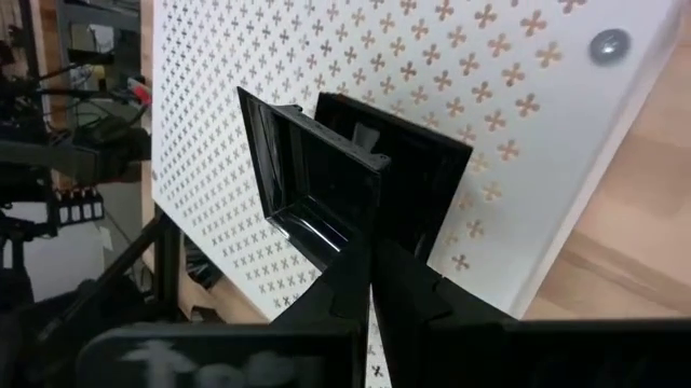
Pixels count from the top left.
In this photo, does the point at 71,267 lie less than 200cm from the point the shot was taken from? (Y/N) N.
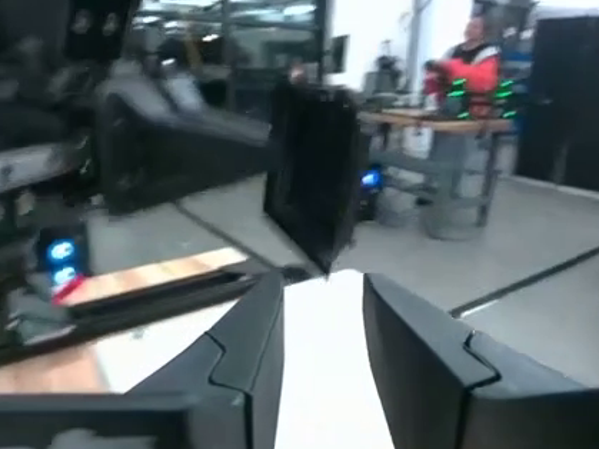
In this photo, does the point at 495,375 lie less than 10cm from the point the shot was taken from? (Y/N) Y.
